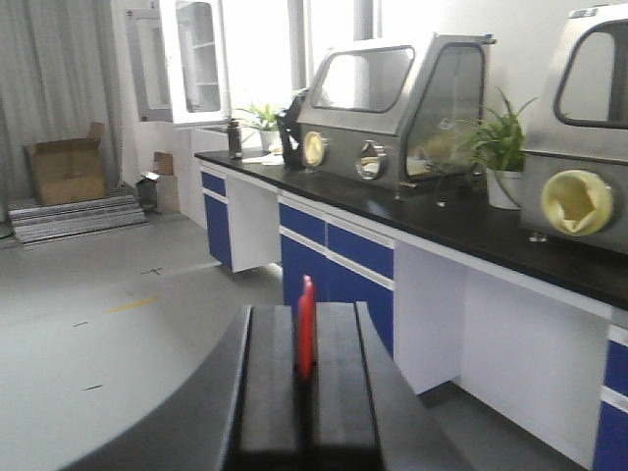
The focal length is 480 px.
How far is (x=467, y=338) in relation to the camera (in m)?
1.76

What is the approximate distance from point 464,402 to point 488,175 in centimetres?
83.1

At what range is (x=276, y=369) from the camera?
9.2 cm

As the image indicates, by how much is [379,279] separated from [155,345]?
1.16 m

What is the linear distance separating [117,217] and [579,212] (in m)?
3.62

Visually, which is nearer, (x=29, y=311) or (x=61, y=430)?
(x=61, y=430)

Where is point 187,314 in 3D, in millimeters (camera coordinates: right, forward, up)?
(-587, 2505, -517)

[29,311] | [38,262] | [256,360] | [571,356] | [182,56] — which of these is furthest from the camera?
[38,262]

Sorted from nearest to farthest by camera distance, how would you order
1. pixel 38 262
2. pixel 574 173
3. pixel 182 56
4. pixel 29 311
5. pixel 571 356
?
pixel 574 173 < pixel 571 356 < pixel 29 311 < pixel 182 56 < pixel 38 262

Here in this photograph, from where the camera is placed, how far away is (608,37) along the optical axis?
130.1 centimetres

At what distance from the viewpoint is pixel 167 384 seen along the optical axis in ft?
6.32

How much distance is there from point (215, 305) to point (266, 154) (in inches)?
34.87

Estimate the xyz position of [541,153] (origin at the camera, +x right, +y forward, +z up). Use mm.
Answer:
(573, 1165, 146)

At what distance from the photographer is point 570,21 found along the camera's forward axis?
1195 millimetres

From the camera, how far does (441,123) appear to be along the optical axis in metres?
1.74

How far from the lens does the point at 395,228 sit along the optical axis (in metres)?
1.48

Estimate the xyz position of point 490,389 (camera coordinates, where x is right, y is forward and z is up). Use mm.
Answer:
(662, 1713, -614)

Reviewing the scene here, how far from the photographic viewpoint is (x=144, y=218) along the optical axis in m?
4.13

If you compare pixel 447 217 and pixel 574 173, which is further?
pixel 447 217

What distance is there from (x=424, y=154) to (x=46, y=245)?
3047mm

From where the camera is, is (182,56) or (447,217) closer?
(447,217)

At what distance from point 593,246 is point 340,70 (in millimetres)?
1275

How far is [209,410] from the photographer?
8.0 centimetres
